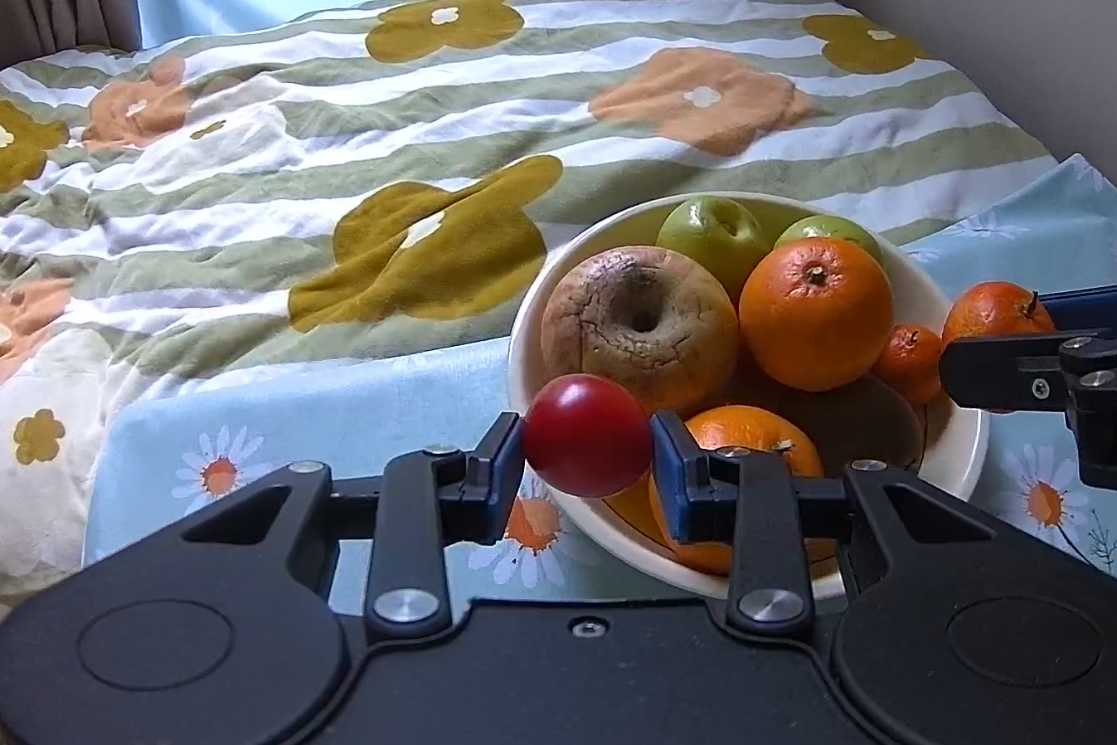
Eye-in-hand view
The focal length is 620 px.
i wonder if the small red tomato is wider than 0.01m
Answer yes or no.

Yes.

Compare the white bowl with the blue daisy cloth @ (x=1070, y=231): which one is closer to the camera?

white bowl

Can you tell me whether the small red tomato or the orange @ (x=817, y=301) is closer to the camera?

small red tomato

